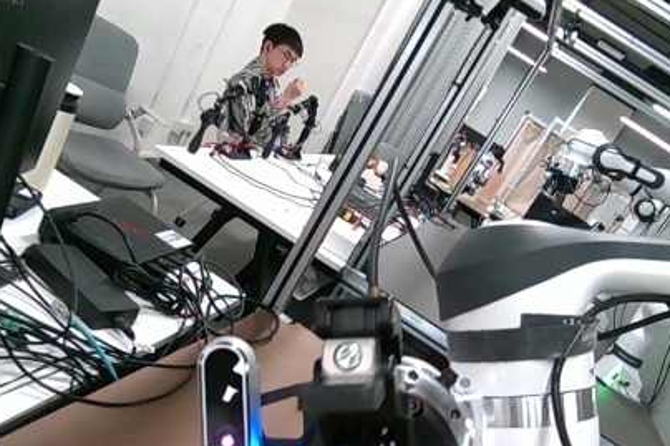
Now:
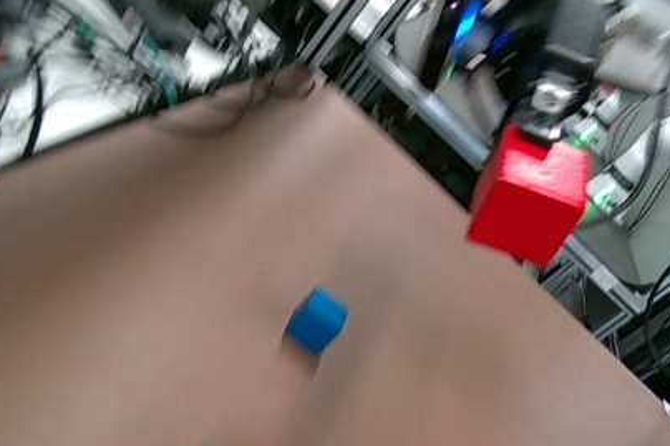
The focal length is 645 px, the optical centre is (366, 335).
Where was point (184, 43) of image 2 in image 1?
[132, 313]
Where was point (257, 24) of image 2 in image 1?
[216, 279]
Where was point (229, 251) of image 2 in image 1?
out of view
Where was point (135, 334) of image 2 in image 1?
out of view
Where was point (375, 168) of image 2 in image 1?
hidden
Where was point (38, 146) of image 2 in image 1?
out of view
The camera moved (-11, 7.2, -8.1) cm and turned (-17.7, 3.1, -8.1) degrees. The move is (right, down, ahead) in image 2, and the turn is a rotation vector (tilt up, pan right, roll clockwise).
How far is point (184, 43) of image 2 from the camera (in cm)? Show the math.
Same point in image 1: (132, 313)
Lens distortion: small
Without the rotation = (132, 313) rotated by (17.7, -3.1, 8.1) degrees = (94, 63)
Parallax in x = 94 - 184 = -90 px
Pixels from centre = 94 - 366 = -272 px
Depth = (focal length * move right - pixels from centre * move ahead) / parallax = (645 * (-11) - (-272) * (-8.1)) / (-90) = (-7095 - 2203.2) / (-90) = -9298.2 / (-90) = 103.3 cm
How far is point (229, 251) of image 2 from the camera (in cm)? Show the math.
Same point in image 1: out of view, so can't triangulate
Depth ≈ 78.3 cm
